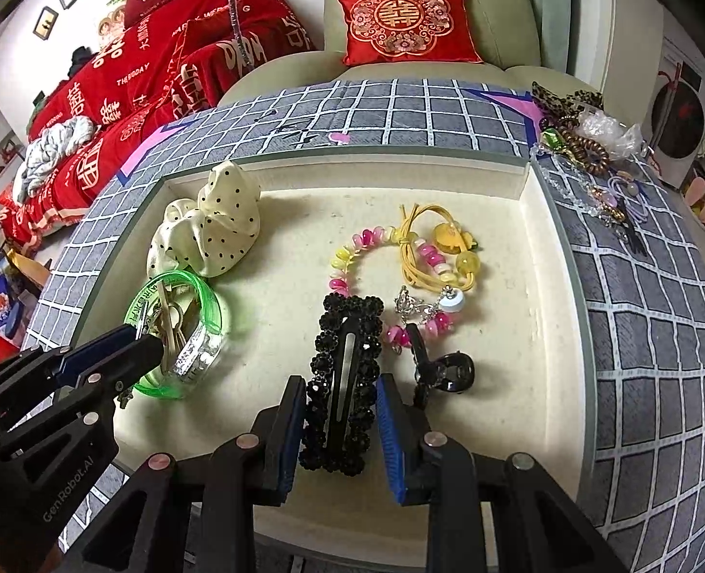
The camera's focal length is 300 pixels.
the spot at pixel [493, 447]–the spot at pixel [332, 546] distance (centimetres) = 7.9
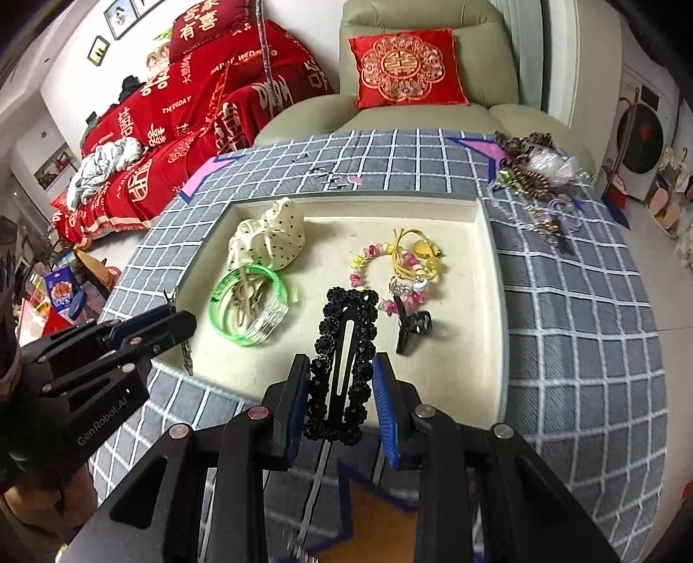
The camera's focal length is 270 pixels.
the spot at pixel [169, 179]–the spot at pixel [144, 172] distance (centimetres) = 25.3
